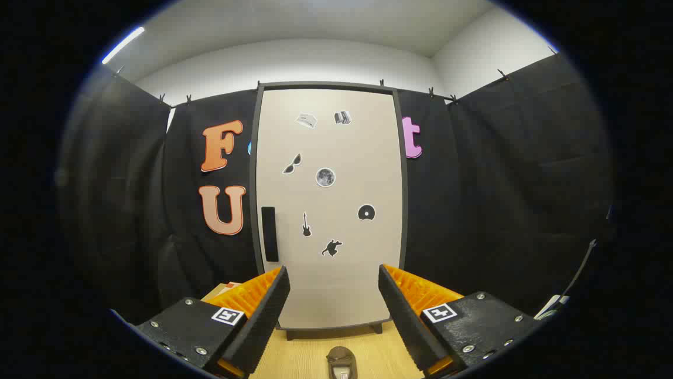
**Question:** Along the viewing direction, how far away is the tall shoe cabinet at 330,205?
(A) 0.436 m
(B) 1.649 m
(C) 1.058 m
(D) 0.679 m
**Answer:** A

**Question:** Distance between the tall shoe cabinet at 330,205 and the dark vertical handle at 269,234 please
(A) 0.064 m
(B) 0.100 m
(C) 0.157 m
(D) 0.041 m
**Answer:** C

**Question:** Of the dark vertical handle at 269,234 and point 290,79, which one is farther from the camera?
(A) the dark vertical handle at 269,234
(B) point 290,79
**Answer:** B

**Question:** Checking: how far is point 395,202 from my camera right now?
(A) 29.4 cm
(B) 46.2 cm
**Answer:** B

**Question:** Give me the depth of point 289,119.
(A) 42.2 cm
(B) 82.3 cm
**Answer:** A

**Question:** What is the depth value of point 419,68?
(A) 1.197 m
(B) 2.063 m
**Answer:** A

